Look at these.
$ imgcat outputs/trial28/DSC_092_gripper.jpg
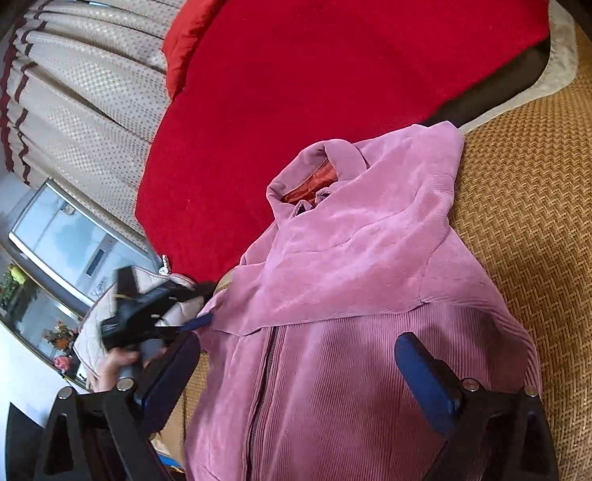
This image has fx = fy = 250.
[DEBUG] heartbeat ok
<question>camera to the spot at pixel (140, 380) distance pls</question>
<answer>6.6cm, roughly.</answer>
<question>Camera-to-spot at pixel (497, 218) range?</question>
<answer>That's 12.3cm.</answer>
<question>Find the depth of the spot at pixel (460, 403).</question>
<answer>The spot at pixel (460, 403) sits about 5.4cm away.</answer>
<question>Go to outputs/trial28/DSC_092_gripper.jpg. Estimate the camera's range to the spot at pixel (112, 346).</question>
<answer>Close to 22.3cm.</answer>
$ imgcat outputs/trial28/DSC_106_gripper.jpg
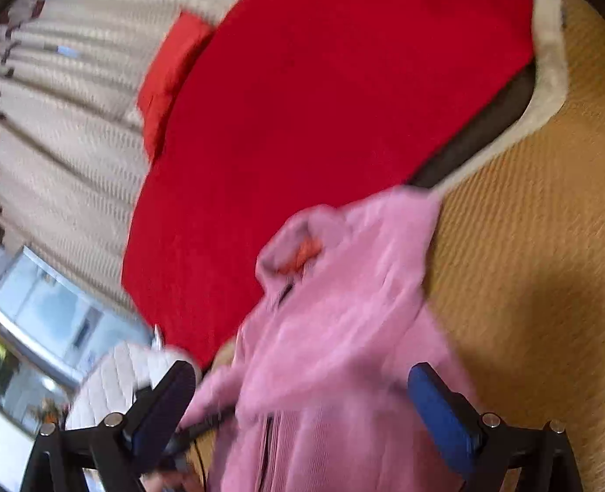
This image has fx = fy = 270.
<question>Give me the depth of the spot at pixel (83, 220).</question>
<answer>Maybe 95.0cm.</answer>
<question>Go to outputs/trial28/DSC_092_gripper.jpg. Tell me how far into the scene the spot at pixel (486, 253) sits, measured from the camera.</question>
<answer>The depth is 12.1cm.</answer>
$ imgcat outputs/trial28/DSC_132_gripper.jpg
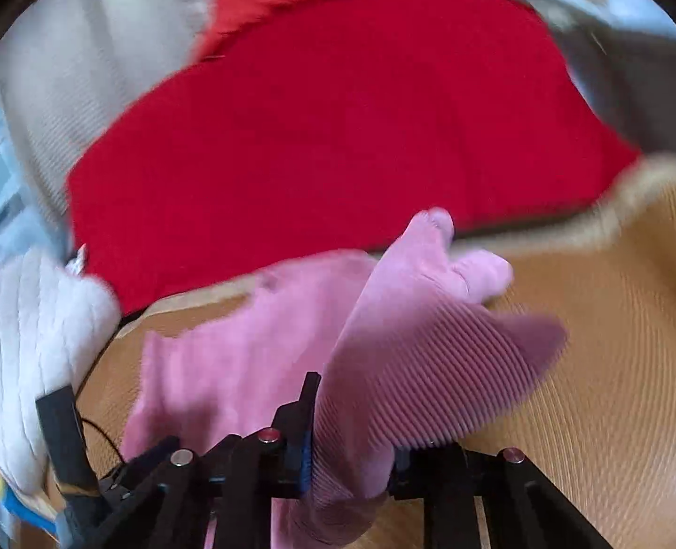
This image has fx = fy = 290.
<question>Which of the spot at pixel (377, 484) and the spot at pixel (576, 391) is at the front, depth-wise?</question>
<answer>Going with the spot at pixel (377, 484).</answer>
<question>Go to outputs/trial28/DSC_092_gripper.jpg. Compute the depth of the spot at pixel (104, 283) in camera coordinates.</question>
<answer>It's about 112.2cm away.</answer>
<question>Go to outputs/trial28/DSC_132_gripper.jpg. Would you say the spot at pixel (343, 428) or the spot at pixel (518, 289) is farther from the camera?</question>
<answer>Farther: the spot at pixel (518, 289)</answer>
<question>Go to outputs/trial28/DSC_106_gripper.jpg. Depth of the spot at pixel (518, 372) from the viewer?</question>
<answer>Close to 9.8cm.</answer>
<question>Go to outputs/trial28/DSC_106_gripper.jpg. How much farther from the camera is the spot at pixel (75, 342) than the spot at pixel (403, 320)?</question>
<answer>It's 84.2cm farther away.</answer>
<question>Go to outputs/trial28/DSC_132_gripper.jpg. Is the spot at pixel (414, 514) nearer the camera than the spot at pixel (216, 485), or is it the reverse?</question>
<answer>The spot at pixel (216, 485) is closest.</answer>
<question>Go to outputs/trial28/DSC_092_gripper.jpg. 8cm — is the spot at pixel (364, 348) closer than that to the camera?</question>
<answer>no</answer>
